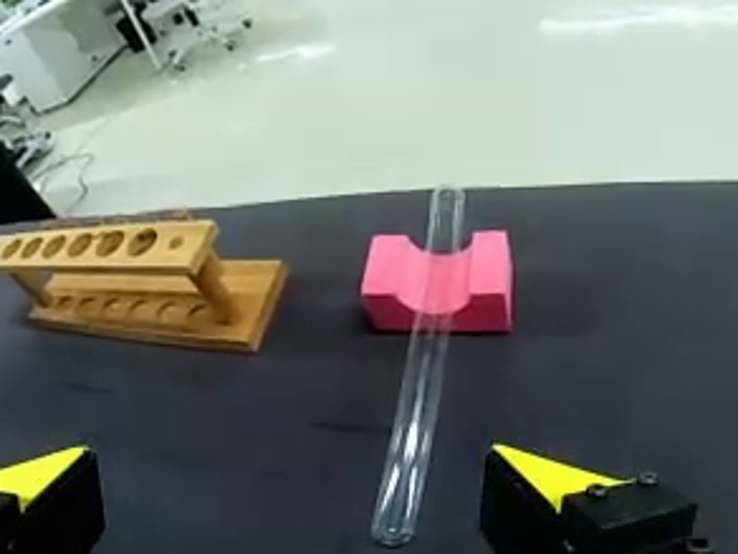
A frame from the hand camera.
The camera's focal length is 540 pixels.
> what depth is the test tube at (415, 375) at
0.3 m
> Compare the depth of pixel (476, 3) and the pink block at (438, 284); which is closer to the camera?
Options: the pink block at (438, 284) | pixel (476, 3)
the pink block at (438, 284)
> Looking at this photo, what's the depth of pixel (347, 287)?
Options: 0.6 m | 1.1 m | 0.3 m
0.3 m
